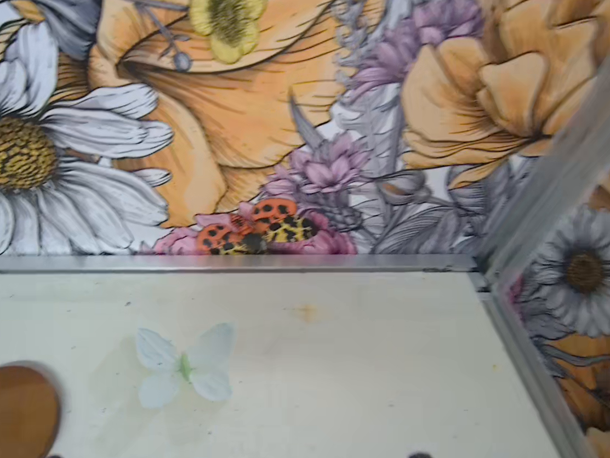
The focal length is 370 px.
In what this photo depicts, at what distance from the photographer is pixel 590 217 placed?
434 mm

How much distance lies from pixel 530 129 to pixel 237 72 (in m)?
0.297

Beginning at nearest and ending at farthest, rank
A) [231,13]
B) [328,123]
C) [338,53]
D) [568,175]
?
[231,13] < [338,53] < [328,123] < [568,175]

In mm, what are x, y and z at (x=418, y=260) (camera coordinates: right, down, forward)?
(142, 42, 515)

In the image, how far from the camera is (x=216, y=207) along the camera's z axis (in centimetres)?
42.7

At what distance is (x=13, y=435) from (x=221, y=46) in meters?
0.359

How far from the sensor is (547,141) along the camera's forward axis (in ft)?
1.441

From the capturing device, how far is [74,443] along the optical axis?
27.9 cm

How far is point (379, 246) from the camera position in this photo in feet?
1.691

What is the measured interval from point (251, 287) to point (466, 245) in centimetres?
29.5

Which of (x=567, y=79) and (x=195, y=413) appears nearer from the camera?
(x=195, y=413)

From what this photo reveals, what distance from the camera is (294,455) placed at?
0.309m

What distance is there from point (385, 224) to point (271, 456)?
0.290 meters

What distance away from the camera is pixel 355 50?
1.111 ft

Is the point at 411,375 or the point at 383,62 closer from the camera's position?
the point at 383,62

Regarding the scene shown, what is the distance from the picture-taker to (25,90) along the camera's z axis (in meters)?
0.302

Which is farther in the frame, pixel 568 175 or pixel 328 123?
pixel 568 175

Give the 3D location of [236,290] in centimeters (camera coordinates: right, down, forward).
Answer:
(-8.2, 6.9, 42.0)

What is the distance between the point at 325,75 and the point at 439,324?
0.272 metres

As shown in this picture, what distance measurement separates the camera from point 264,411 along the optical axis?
33.0cm

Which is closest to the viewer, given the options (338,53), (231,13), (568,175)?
(231,13)

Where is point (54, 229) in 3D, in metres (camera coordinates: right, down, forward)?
(-0.309, -0.001, 0.408)

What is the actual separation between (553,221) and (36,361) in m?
0.571
